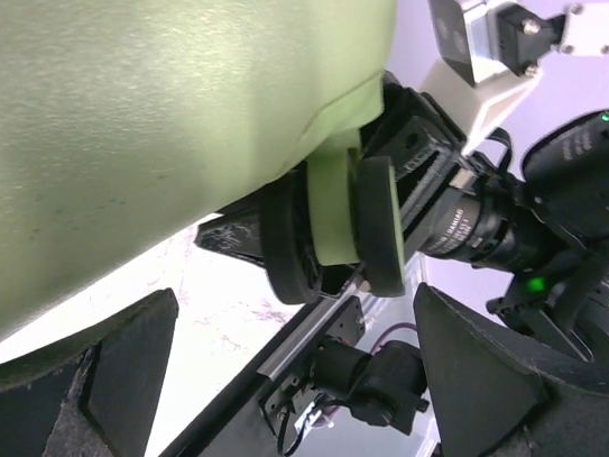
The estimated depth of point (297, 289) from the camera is 166mm.
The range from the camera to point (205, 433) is 429mm.
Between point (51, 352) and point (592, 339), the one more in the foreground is point (51, 352).
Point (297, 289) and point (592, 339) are 191mm apart.
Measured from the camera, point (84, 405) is 85mm away.
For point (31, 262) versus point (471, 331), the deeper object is point (471, 331).
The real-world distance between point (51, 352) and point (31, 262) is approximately 24mm.
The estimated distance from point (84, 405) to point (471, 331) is 85mm.
